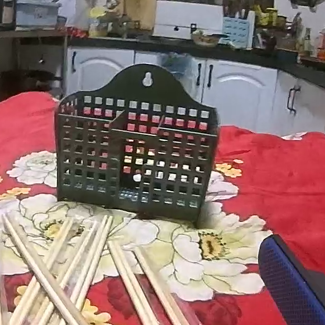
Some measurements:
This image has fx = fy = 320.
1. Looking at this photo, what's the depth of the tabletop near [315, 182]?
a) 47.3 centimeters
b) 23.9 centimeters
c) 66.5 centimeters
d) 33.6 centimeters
a
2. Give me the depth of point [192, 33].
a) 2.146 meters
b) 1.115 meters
a
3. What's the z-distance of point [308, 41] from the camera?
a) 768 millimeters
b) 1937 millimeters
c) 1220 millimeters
b
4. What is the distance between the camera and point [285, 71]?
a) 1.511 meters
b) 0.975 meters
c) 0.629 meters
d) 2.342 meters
a
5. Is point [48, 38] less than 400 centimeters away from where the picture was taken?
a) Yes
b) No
a
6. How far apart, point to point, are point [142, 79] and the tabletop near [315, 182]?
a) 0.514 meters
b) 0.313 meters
b
